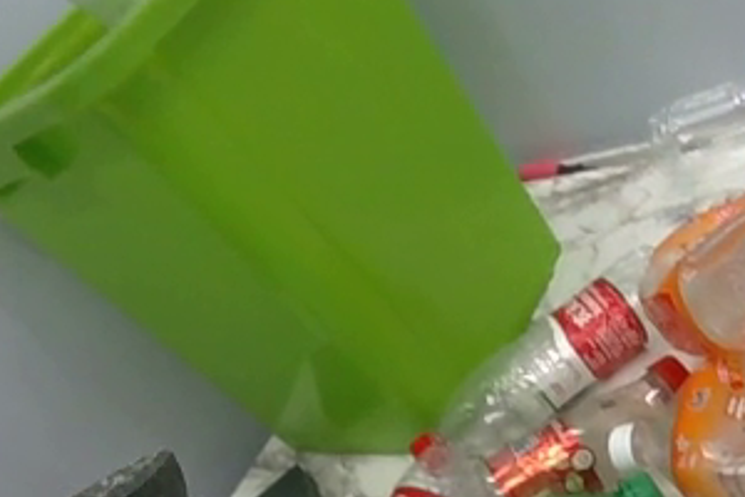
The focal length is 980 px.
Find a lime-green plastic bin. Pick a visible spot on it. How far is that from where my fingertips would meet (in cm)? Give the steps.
Where the fingertips would meet: at (463, 478), depth ~ 14.9 cm
Lime-green plastic bin: at (259, 157), depth ~ 60.2 cm
Forward = object depth - fingertip depth = 60.2 - 14.9 = 45.3 cm
Right of the fingertips ~ -14.4 cm
Down from the fingertips ~ -13.8 cm
Total distance = sqrt(forward**2 + right**2 + down**2) = sqrt(45.3**2 + (-14.4)**2 + (-13.8)**2) = 49.5 cm
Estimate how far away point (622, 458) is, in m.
0.575
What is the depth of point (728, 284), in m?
0.531
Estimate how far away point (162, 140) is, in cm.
55.7
